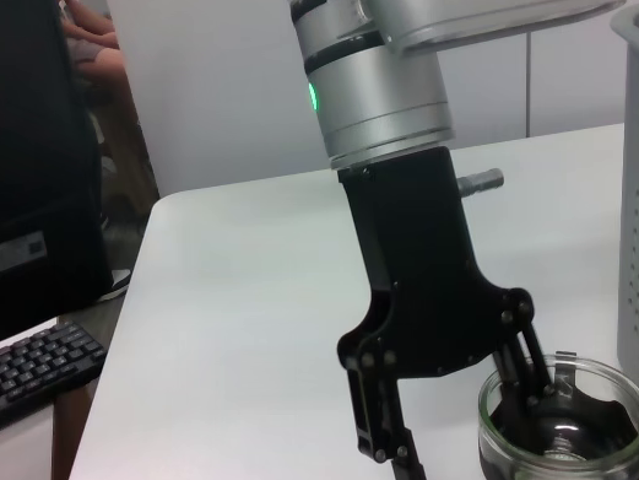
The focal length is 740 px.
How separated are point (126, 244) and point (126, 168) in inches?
10.10

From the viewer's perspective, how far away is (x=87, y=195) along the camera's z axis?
2.364 ft

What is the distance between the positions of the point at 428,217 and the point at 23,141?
49.4 cm

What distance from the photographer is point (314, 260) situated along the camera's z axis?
22.33 inches

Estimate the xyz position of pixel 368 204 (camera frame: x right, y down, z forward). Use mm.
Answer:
(18, -13, 269)

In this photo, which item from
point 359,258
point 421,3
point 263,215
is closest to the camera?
point 421,3

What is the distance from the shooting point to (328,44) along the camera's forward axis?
264mm

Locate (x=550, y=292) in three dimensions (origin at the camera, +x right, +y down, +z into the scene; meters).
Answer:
(0.151, 0.035, 0.488)

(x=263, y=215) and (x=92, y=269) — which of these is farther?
(x=92, y=269)

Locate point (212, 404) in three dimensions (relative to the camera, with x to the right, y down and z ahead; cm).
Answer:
(-6.3, 9.7, 43.8)

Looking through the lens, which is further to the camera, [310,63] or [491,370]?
[491,370]

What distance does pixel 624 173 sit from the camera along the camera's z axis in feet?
1.19

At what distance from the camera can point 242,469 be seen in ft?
1.27

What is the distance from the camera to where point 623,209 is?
1.219ft

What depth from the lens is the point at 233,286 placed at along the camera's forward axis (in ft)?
1.81

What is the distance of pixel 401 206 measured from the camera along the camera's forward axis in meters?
0.27

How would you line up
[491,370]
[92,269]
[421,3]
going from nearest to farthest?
[421,3] < [491,370] < [92,269]

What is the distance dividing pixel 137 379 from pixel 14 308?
1.048 feet

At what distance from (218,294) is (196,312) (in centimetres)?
2.5

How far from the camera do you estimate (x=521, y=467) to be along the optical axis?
0.32 meters

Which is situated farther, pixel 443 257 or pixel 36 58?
pixel 36 58

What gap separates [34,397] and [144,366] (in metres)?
0.35

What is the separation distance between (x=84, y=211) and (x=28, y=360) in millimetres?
206
